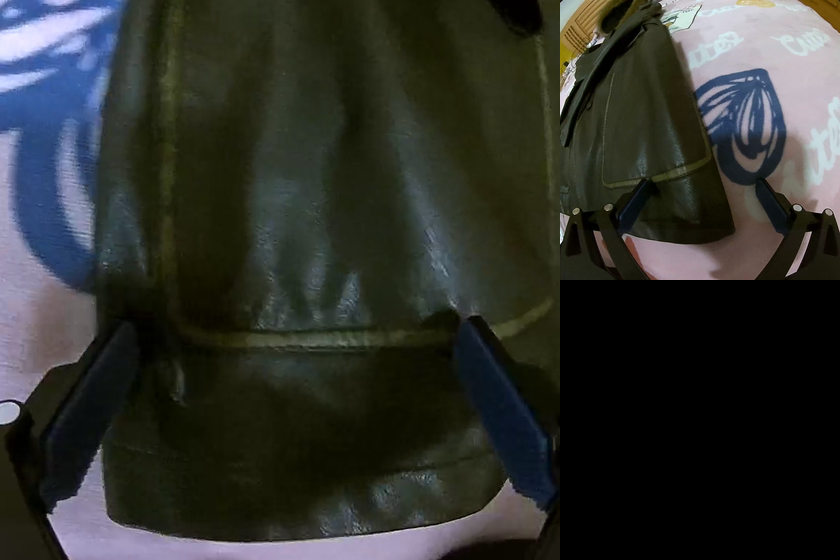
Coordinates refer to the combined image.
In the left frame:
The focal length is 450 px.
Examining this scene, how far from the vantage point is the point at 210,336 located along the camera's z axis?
0.387 ft

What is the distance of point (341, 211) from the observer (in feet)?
0.407

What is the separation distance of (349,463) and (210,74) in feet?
0.404

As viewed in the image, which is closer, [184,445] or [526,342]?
[184,445]

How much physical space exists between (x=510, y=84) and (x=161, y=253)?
0.140 m

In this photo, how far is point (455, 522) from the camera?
0.555 feet

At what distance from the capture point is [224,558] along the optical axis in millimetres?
133

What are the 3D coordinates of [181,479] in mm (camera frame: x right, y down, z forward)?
(-29, 61, 122)

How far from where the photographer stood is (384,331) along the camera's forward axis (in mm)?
131

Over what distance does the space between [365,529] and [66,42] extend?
0.607 ft

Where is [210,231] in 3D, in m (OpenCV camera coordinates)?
(-0.018, -0.012, 0.115)

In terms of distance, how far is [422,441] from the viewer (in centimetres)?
13.8

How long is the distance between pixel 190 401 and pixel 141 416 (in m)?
0.015

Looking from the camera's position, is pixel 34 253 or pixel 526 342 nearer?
pixel 34 253

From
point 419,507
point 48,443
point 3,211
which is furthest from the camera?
point 419,507

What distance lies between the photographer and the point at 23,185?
0.337ft

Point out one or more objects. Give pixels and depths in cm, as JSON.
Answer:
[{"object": "dark olive-black leather jacket", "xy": [370, 133], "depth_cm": 12.4}]

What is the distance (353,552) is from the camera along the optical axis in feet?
0.495
